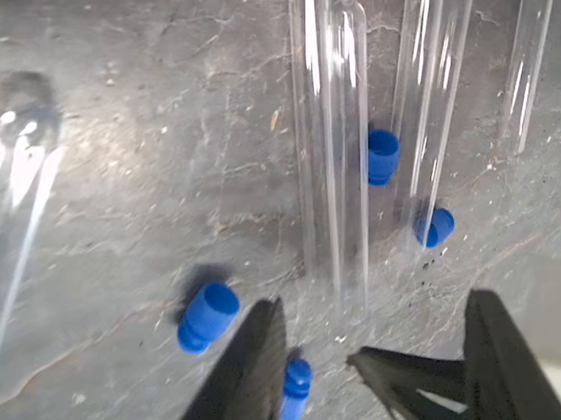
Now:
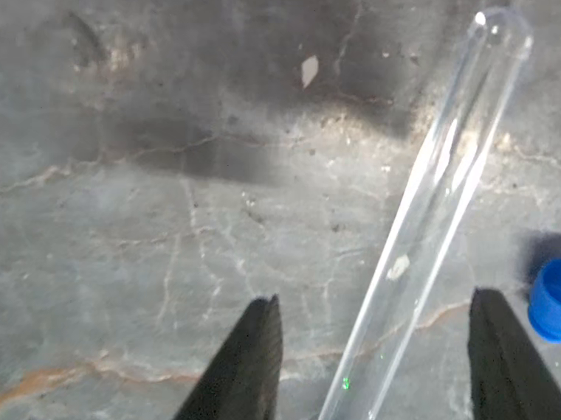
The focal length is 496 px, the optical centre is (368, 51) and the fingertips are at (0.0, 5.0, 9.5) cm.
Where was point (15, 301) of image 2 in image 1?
out of view
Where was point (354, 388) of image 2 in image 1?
out of view
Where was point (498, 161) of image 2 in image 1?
[66, 228]
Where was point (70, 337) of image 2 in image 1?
out of view
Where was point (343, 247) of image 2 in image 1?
out of view
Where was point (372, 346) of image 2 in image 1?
out of view
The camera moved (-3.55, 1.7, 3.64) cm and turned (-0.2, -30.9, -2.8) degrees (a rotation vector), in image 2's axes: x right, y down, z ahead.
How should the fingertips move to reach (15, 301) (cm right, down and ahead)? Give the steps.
Same point in image 1: out of view, so can't triangulate
Depth ≈ 11.4 cm
Right of the camera ≈ -8.1 cm
Down from the camera ≈ 5.4 cm
From the fingertips = (right, down, depth) - fingertips = (-8.1, 5.4, 11.4) - (0.0, 5.0, 9.5) = (-8.1, 0.4, 1.9) cm
If I closed now, would that point be between the fingertips? no
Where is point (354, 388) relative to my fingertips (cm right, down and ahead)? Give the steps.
Same point in image 1: out of view, so can't triangulate
Depth ≈ 14.6 cm
Right of the camera ≈ -0.4 cm
Down from the camera ≈ 9.3 cm
From the fingertips = (right, down, depth) - fingertips = (-0.4, 9.3, 14.6) - (0.0, 5.0, 9.5) = (-0.4, 4.3, 5.1) cm
If I closed now, would that point be between the fingertips? no
